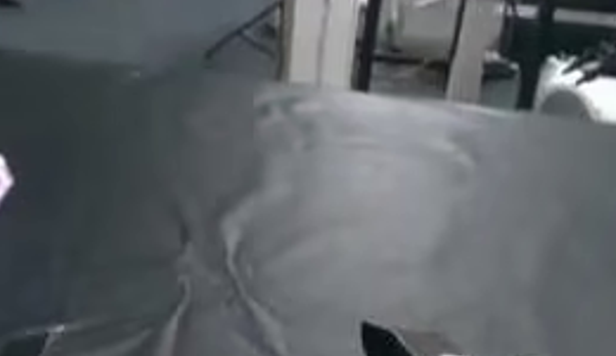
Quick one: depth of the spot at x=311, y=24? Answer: Maybe 139.4cm.
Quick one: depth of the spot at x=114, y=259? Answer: Maybe 41.5cm.
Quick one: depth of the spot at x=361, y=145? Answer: Maybe 60.5cm.
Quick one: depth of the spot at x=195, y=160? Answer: Maybe 54.5cm.
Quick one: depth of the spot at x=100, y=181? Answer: Maybe 49.9cm.
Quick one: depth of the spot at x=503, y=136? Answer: Maybe 66.1cm.
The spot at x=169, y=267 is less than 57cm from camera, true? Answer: yep
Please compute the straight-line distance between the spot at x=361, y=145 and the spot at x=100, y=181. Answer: I get 20.6cm.
